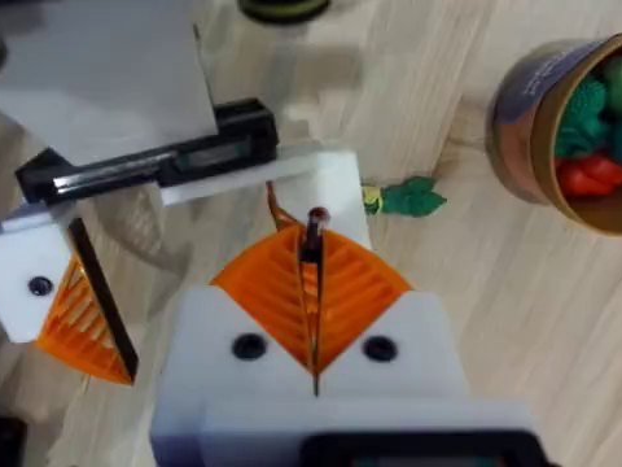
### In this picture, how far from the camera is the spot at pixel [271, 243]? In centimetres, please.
Around 18.1 centimetres

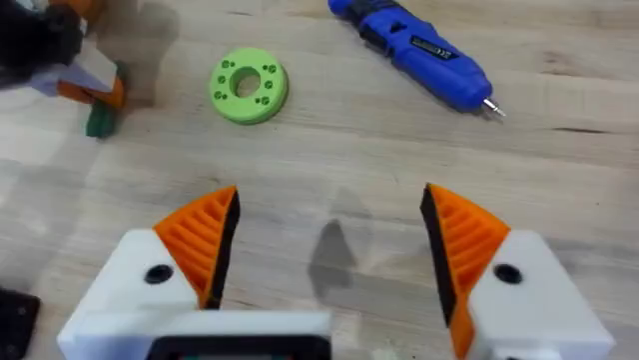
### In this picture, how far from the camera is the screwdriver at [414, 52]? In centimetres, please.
Around 36.9 centimetres

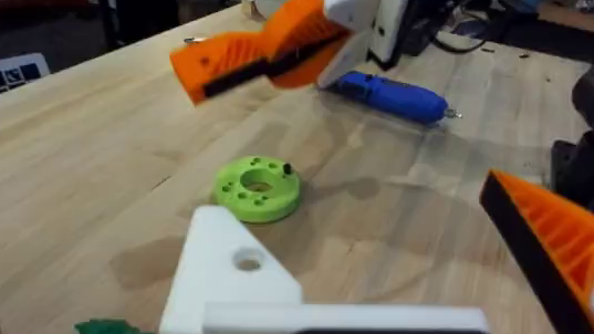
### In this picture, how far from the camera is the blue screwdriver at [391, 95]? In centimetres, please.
Around 56.4 centimetres

